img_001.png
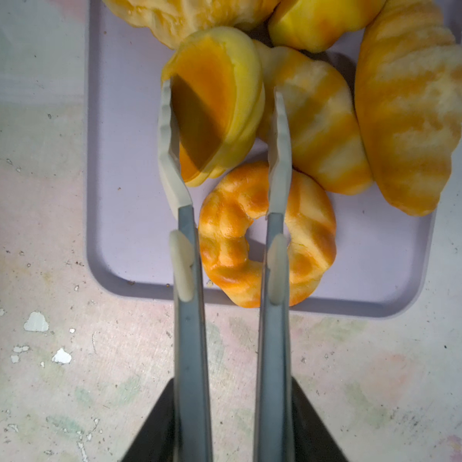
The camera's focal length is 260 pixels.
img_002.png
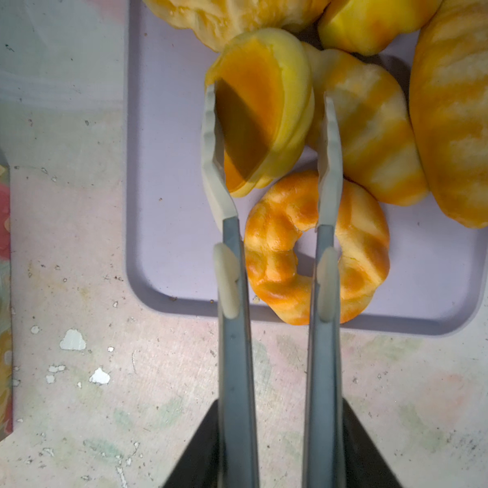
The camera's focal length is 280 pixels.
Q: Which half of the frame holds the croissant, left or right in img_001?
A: right
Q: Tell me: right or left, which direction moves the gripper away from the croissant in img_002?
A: left
